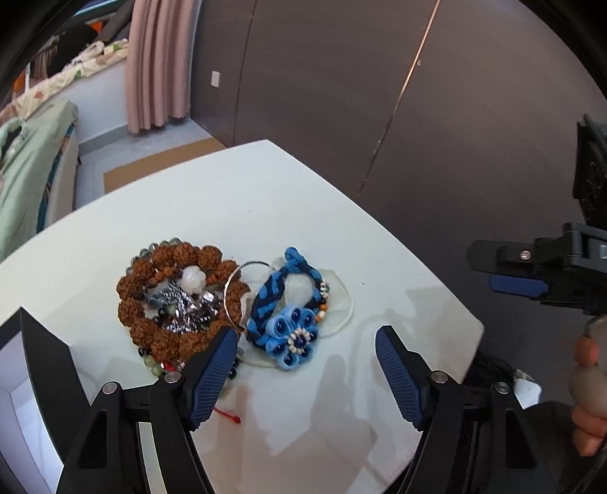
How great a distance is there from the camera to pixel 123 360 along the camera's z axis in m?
0.109

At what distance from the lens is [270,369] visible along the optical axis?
13.2cm

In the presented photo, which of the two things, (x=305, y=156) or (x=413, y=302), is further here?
(x=305, y=156)

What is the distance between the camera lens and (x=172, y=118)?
1352 millimetres

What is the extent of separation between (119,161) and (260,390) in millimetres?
1412

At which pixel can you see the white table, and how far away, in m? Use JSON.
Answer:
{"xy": [234, 198], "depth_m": 0.226}

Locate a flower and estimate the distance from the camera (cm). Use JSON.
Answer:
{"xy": [291, 329], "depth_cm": 13.2}

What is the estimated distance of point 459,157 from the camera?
0.411 metres

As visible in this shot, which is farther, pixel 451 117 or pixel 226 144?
pixel 226 144

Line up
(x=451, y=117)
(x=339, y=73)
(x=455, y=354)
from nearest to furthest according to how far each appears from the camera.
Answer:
(x=455, y=354) → (x=451, y=117) → (x=339, y=73)

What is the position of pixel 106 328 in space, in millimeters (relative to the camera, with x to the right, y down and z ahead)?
(-140, 54, 118)

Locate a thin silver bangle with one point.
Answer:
(240, 267)

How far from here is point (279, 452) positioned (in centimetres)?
9.7

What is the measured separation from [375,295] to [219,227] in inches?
5.70

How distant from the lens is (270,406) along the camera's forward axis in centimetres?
11.6

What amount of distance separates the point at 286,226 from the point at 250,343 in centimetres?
11.1

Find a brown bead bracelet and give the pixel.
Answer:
(163, 290)

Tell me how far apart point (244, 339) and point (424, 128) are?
552mm

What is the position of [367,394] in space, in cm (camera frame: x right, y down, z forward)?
(4.2, 9.5, 12.9)

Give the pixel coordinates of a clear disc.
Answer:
(337,306)

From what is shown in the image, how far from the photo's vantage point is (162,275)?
0.436ft

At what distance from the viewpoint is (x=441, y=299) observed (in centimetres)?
19.1
